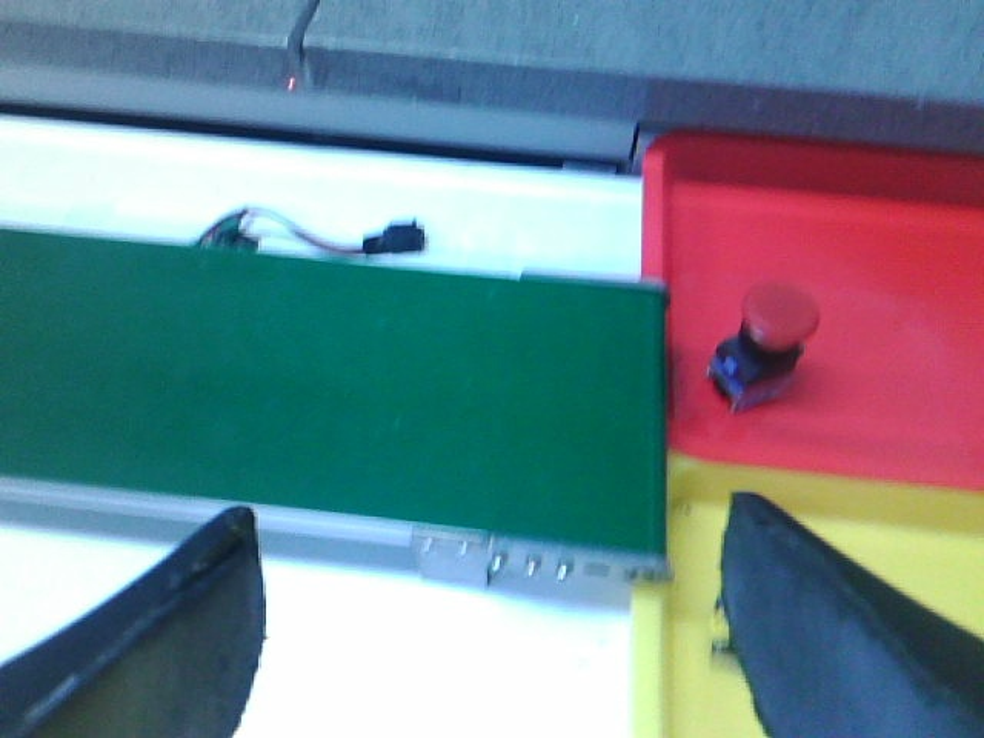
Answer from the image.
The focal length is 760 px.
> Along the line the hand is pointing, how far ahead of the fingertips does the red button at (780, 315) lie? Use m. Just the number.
0.266
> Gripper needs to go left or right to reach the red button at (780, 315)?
right
